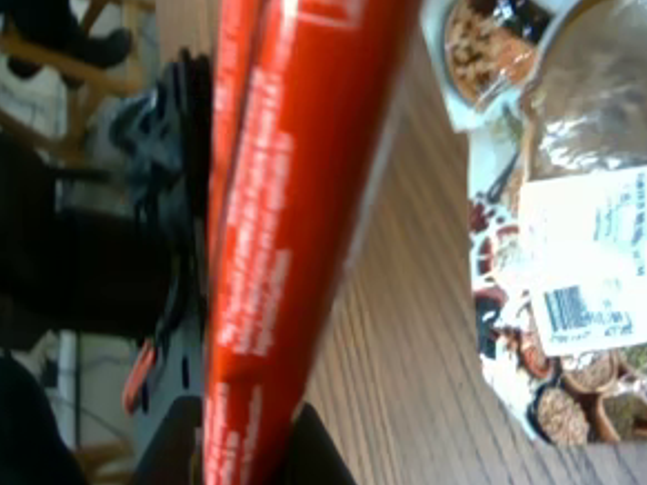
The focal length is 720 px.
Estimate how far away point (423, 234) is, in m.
0.28
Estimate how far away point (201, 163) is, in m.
0.40
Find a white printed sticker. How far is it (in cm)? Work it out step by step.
Pixel: (590, 214)
Opposite edges: (586, 176), (610, 347)
Size in the image = sqrt((610 - 586)**2 + (347 - 176)**2) = 173 px
Physical size ~ 4.6 cm
Depth = focal length * physical size / size in the image = 720 * 4.6 / 173 = 19.1 cm
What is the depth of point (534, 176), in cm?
20.9
